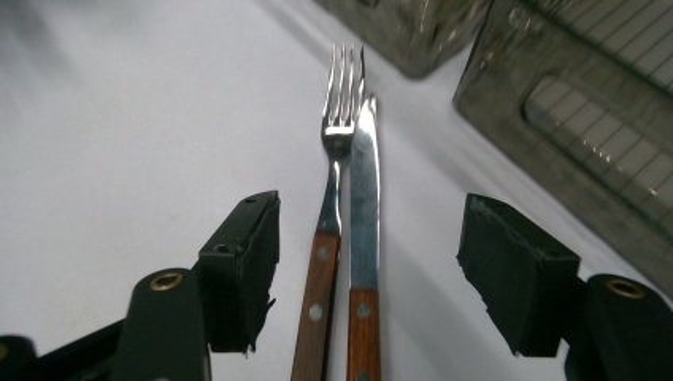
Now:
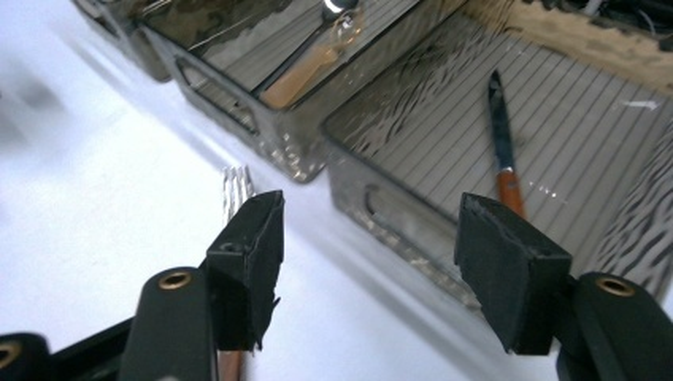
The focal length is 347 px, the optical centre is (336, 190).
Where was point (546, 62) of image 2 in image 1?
out of view
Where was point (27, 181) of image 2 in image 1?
[96, 45]
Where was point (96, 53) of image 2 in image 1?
out of view
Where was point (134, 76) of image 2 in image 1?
out of view
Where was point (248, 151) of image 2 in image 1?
[347, 34]
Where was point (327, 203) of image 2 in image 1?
[446, 107]
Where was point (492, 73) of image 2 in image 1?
out of view
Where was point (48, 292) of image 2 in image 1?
[120, 166]
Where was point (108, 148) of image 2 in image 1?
[183, 16]
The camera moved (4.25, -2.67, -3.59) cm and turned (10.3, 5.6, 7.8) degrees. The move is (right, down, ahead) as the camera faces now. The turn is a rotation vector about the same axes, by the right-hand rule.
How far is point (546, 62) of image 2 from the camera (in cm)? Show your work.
Same point in image 1: out of view, so can't triangulate
Estimated depth ≈ 29.8 cm
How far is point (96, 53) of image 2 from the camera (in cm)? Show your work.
Same point in image 1: out of view, so can't triangulate
Estimated depth ≈ 34.9 cm
